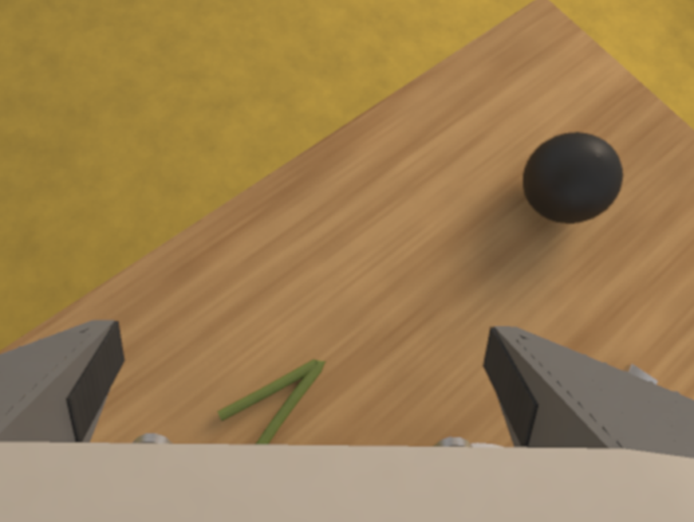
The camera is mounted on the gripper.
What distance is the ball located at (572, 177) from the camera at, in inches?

8.6 in

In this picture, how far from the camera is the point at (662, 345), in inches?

9.4 in

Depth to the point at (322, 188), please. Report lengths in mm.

239 mm

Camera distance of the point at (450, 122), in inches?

10.3 in

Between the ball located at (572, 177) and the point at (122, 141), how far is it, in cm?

99.8 cm

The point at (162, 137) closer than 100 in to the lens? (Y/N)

Y

